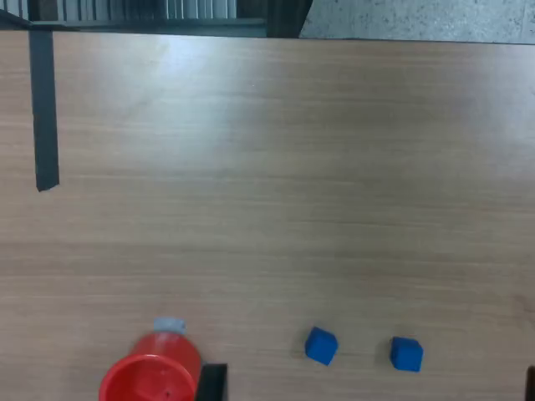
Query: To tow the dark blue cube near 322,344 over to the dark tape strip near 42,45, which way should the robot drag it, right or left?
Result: left
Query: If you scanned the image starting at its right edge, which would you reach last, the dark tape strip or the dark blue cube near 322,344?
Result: the dark tape strip
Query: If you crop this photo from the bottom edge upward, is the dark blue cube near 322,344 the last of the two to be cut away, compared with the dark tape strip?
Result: no
